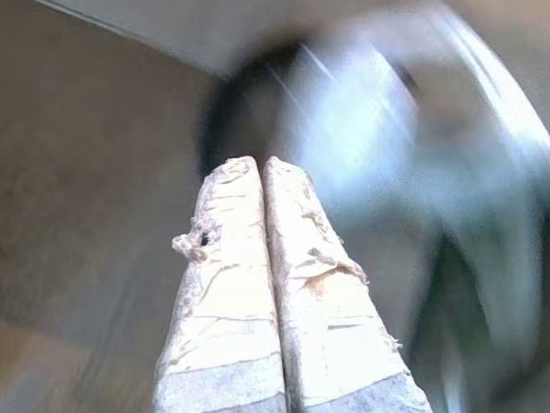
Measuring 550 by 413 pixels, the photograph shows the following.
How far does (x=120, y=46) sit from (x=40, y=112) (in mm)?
107

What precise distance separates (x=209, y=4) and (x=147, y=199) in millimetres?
209

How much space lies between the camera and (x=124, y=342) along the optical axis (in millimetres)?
612

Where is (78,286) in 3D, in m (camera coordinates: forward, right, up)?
(0.584, -0.228, -0.092)

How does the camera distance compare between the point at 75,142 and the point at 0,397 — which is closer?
the point at 75,142

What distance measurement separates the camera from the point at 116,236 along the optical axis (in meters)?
0.57

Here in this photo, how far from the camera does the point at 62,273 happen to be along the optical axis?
0.58m

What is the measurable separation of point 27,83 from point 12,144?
6.7 centimetres

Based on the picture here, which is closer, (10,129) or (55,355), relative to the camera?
(10,129)

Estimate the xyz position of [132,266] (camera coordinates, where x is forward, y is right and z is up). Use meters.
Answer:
(0.582, -0.164, -0.068)

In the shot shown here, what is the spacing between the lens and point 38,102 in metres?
0.51

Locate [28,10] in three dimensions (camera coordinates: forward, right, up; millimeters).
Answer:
(478, -236, 187)

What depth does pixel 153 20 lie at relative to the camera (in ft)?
1.63

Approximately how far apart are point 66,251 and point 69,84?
186 millimetres

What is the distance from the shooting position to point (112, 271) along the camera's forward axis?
0.58m

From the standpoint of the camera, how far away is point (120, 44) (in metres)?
0.50

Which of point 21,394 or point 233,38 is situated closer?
point 233,38

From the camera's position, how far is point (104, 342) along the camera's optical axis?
1.999ft

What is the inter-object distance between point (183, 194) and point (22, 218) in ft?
0.59

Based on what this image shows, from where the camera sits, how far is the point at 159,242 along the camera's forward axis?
57.7cm

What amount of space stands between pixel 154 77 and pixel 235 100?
0.277 ft
